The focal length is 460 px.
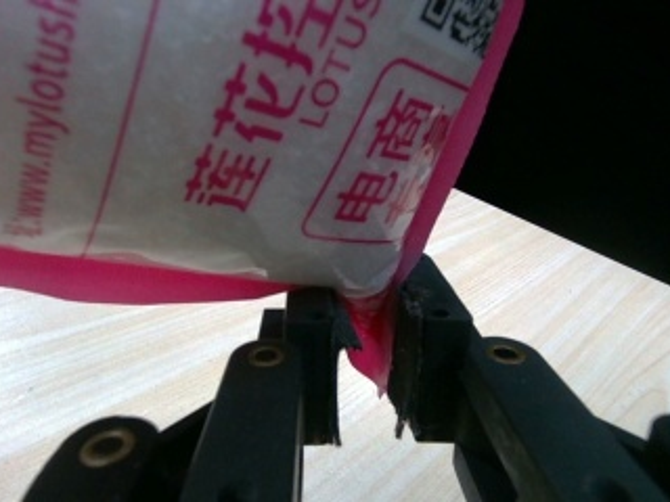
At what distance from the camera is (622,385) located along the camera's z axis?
0.654ft

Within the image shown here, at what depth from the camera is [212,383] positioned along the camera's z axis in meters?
0.166

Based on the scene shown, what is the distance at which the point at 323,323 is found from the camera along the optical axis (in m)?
0.075

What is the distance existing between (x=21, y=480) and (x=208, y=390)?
2.33 inches

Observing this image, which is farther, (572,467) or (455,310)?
(455,310)

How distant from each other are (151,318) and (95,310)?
24mm

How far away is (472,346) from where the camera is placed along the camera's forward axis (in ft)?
0.239

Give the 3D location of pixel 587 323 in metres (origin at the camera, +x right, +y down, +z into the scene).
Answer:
(0.129, 0.037, 0.236)

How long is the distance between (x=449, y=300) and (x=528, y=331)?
16.2cm

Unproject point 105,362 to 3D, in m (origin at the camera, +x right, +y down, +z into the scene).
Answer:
(-0.086, 0.042, 0.166)

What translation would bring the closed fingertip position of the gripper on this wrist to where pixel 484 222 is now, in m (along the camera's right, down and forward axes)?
(0.099, -0.027, 0.210)

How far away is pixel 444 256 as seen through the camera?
0.273 m

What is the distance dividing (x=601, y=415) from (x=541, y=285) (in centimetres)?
9.1

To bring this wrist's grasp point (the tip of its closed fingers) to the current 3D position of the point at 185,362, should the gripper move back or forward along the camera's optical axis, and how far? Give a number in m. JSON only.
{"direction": "forward", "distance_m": 0.058}

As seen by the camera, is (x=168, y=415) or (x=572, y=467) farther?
(x=168, y=415)

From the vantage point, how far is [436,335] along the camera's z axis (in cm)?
7.4

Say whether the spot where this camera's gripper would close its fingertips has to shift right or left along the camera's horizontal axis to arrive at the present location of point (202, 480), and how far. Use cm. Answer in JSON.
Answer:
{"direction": "left", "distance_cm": 2.0}

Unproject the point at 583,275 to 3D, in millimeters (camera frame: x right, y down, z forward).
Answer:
(150, 15, 280)

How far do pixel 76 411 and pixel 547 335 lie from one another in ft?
0.664

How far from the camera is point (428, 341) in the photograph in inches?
2.90

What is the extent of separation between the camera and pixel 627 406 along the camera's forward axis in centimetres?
18.9

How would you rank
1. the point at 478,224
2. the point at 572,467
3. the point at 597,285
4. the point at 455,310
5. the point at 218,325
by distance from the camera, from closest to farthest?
the point at 572,467 < the point at 455,310 < the point at 218,325 < the point at 597,285 < the point at 478,224

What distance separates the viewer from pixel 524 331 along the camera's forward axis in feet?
0.728

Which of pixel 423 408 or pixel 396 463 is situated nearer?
pixel 423 408

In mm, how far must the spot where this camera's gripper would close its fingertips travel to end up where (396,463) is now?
74

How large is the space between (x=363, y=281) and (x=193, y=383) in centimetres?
10.9

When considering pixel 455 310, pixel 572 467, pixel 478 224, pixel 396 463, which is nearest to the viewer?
pixel 572 467
